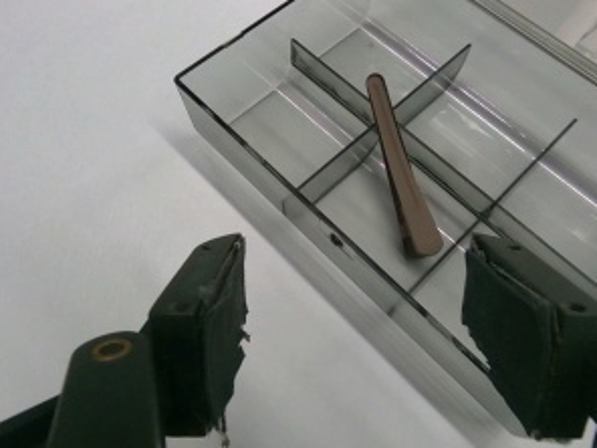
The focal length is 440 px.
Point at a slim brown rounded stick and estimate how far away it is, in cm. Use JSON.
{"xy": [420, 237], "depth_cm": 17.7}
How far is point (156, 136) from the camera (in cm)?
21.2
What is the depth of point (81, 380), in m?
0.061
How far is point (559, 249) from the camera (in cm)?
19.2
